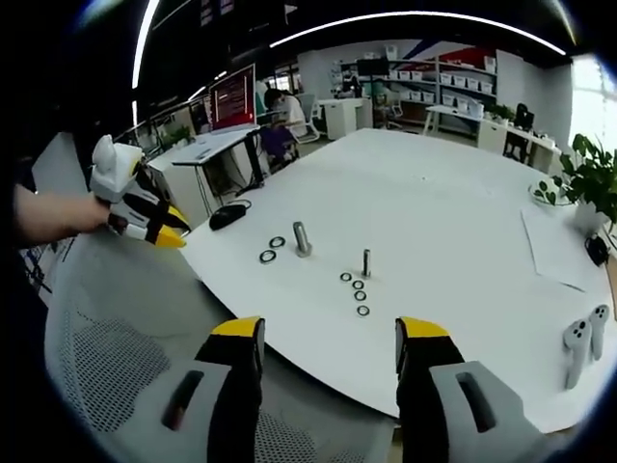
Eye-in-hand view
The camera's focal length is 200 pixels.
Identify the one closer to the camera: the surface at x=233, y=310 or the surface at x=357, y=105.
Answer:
the surface at x=233, y=310
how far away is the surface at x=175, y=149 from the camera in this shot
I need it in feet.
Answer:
7.6 feet
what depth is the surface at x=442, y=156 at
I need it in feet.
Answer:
2.3 feet
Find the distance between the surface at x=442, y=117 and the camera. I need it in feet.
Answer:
11.5 feet
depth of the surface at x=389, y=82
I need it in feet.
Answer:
12.9 feet
